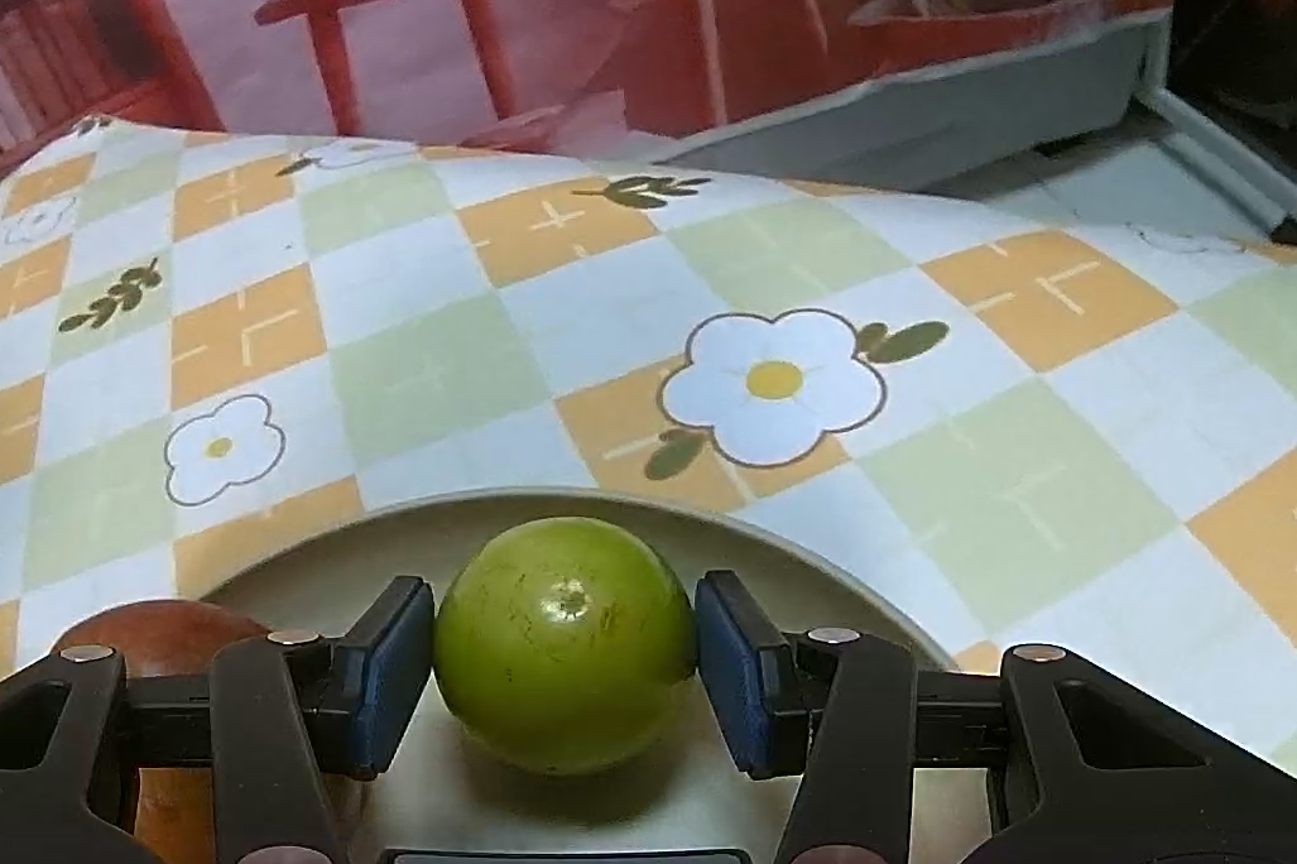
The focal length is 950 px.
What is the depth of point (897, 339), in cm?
23.5
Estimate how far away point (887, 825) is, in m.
0.06
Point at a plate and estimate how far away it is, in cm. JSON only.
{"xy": [442, 797], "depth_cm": 16.5}
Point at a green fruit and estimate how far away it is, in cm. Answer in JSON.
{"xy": [561, 638], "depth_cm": 12.6}
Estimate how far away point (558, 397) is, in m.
0.25
